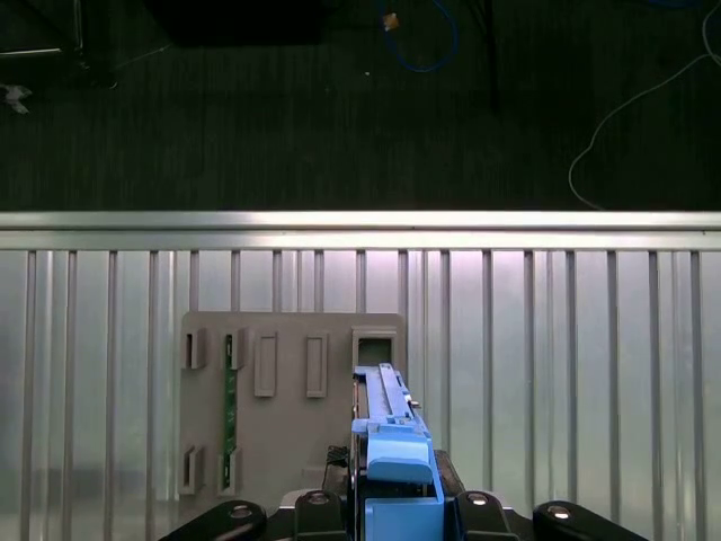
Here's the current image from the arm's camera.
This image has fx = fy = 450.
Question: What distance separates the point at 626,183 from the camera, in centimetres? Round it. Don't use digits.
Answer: one hundred twenty-three centimetres

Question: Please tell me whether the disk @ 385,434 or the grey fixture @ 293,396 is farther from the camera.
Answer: the grey fixture

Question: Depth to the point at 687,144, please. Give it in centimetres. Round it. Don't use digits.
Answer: one hundred twenty-four centimetres

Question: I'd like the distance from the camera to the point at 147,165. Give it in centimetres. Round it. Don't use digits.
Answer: one hundred twenty-four centimetres

